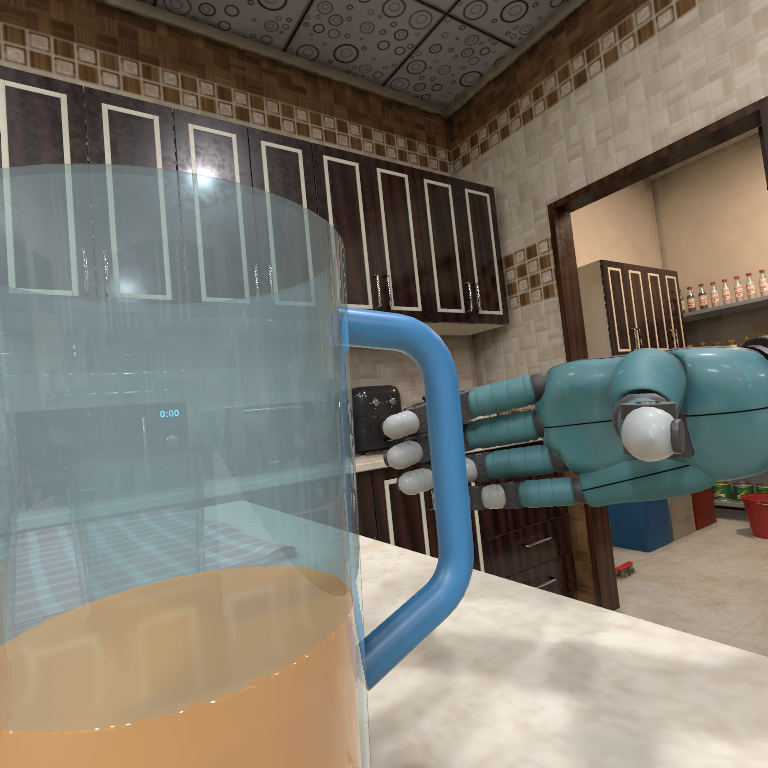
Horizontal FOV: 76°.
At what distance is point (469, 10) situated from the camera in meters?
2.366

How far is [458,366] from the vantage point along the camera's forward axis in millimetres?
2963

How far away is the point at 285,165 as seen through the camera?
2082 millimetres

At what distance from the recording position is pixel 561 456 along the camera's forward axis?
10.26 inches

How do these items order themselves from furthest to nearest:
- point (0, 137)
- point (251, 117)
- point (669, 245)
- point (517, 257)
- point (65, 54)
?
point (669, 245)
point (517, 257)
point (251, 117)
point (65, 54)
point (0, 137)

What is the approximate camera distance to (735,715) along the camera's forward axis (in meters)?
0.184

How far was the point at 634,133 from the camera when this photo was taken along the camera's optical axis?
2.150 m

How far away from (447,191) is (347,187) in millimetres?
627

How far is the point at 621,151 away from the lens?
220.4 centimetres

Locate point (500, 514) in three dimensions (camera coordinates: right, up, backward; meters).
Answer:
(0.532, -0.596, -2.227)

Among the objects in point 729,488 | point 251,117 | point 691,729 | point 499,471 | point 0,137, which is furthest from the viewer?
point 729,488

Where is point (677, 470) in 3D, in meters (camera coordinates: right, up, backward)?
(0.137, -0.040, -0.228)

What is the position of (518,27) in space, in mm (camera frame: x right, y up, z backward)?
(691, 1831, -2504)

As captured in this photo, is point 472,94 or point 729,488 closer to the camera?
point 472,94

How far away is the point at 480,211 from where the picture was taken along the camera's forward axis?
8.921ft

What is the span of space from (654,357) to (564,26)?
9.585ft

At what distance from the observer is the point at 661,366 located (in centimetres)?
20.4

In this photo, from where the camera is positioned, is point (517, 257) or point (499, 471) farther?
point (517, 257)

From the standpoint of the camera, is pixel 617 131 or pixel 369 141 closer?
pixel 617 131

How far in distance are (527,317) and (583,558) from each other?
128.7 centimetres

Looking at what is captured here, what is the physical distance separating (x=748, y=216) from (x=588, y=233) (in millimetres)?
1306

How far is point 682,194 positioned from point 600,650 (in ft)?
16.806

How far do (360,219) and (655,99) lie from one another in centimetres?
135.2
